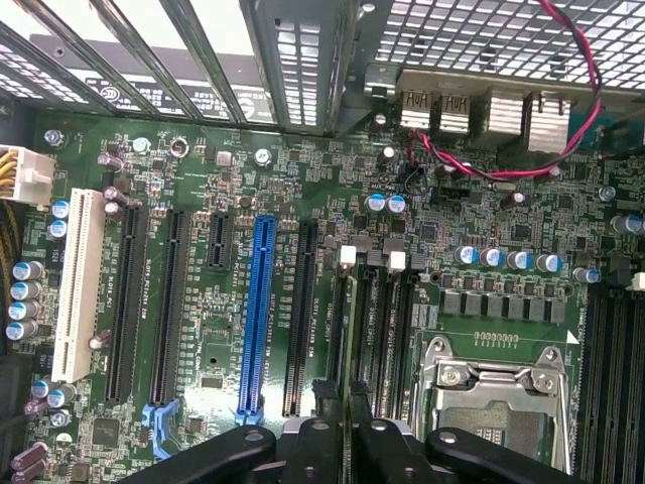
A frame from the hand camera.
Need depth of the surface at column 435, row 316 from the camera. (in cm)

Its depth is about 19.2 cm.

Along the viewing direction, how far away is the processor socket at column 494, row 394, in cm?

18.4 cm, roughly.

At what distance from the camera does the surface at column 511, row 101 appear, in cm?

Approximately 16.6 cm.

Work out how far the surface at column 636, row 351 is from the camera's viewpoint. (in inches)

It's roughly 7.5 in from the lens.

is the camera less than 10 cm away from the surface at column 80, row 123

no

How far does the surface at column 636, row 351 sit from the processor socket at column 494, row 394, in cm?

Just about 7.6 cm.

